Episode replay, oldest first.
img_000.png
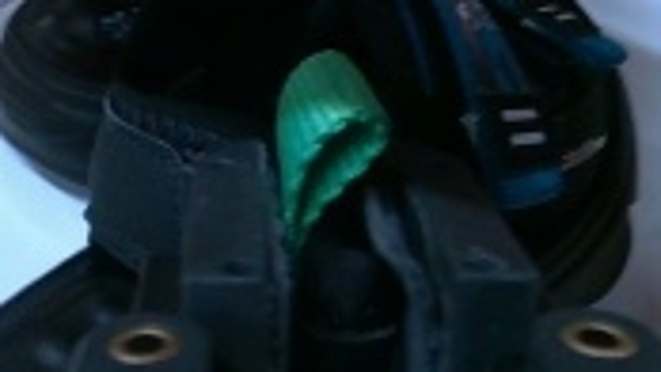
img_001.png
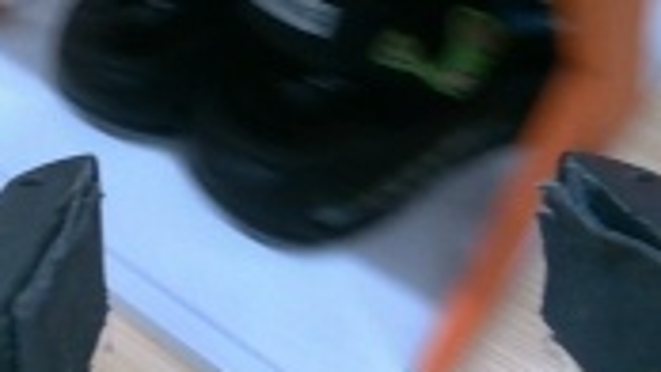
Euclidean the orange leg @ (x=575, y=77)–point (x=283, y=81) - 3.6in.
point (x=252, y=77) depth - 10.3in.
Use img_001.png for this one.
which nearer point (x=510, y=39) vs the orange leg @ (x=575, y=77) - The orange leg @ (x=575, y=77).
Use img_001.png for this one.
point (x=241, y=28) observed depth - 10.9in.
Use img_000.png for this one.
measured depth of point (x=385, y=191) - 3.7in.
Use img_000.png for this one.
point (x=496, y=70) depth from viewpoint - 4.7in.
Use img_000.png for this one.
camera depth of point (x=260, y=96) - 5.8in.
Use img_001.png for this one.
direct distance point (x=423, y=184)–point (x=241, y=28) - 3.1in.
